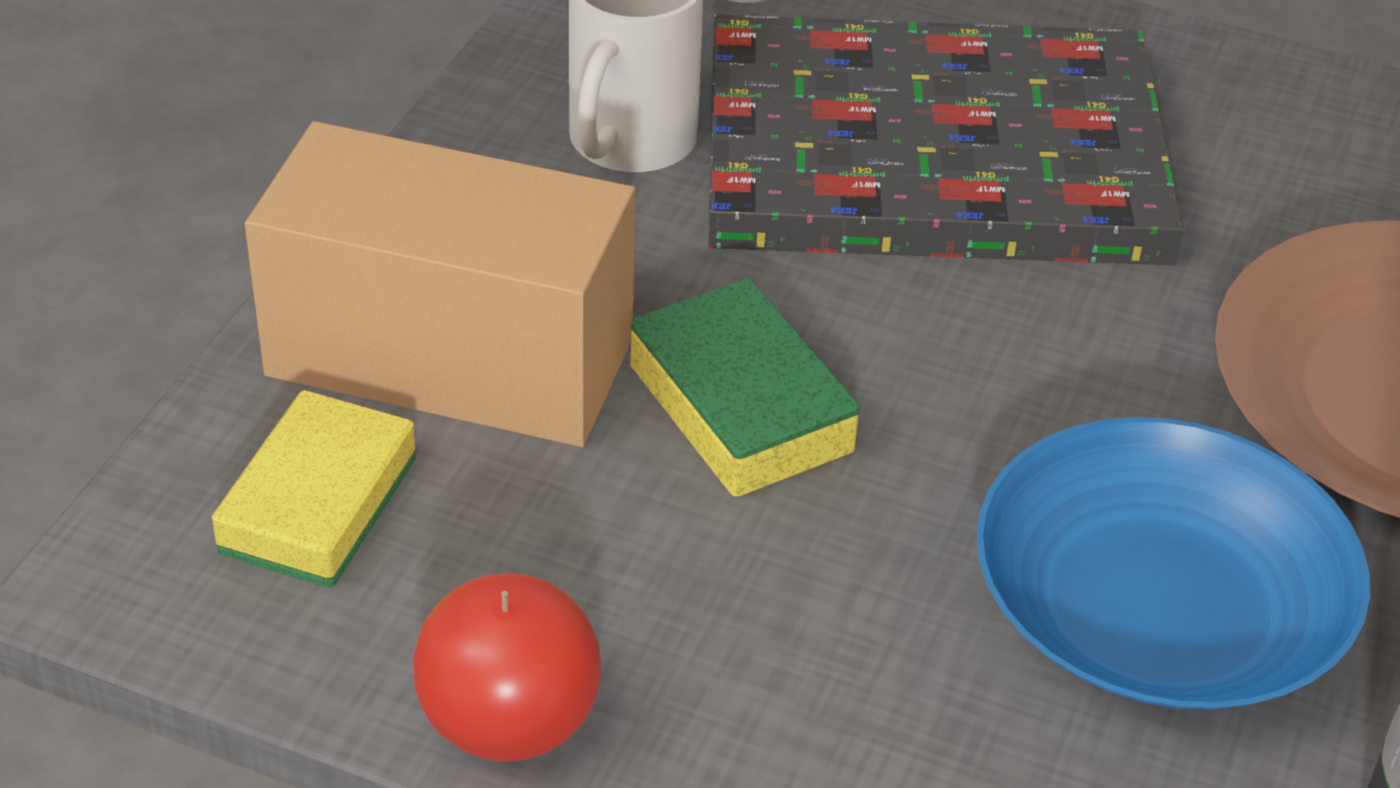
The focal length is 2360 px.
Estimate the camera's range to the sponge near (315, 489). About 108 centimetres.
i need the depth for the box near (938, 141) About 128 centimetres.
Measure the sponge near (315, 489) to the box near (938, 141), straight line. About 41 centimetres.
Find the distance between the mug near (634, 81) and the camera. About 125 centimetres.
What distance is the point at (1373, 371) from the camera at? About 119 centimetres.
How much further away from here is the point at (940, 214) than the point at (314, 619)? About 18 centimetres.
distance from camera to the point at (1149, 141)? About 129 centimetres.
